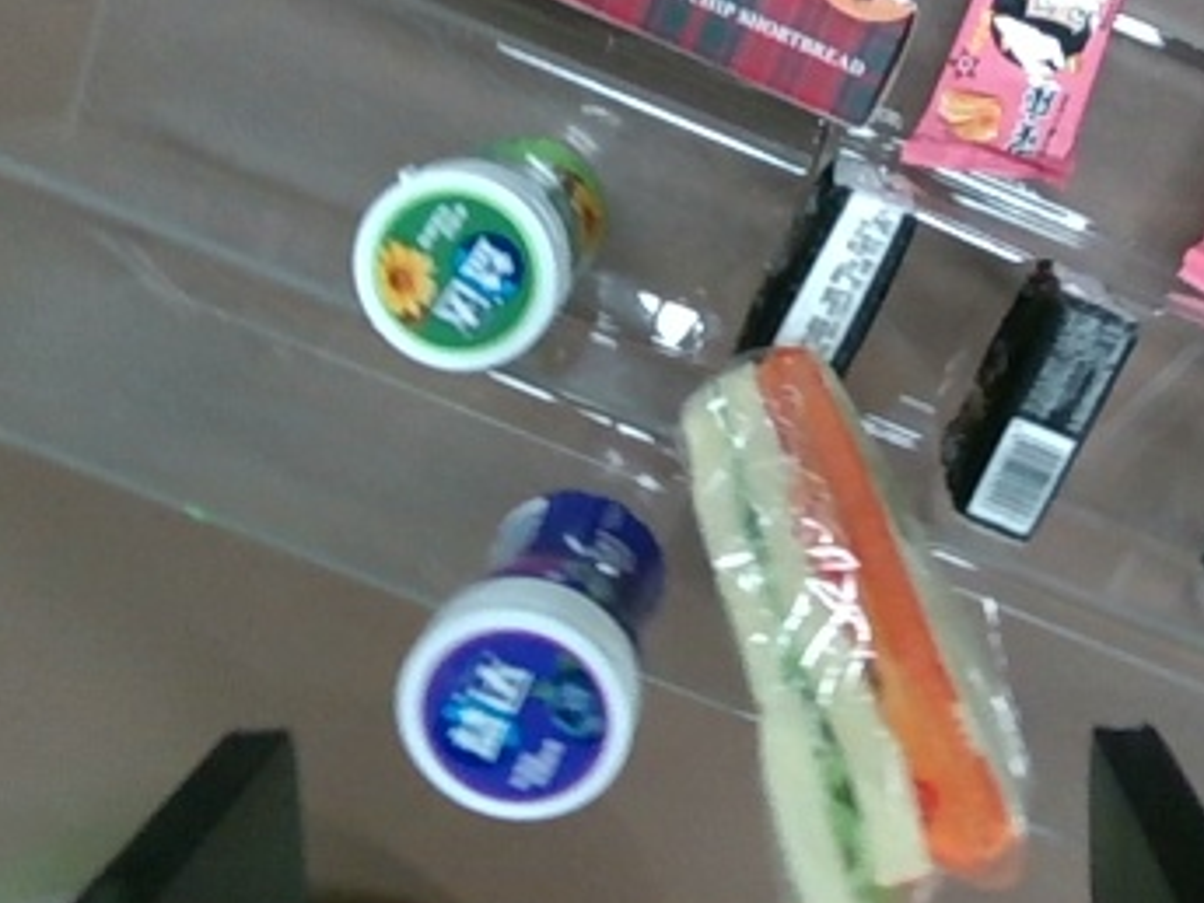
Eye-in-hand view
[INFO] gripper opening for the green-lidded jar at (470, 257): 0.05 m.
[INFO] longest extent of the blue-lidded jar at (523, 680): 0.09 m.
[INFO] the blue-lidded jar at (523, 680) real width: 0.05 m.
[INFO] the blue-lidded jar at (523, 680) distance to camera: 0.31 m.
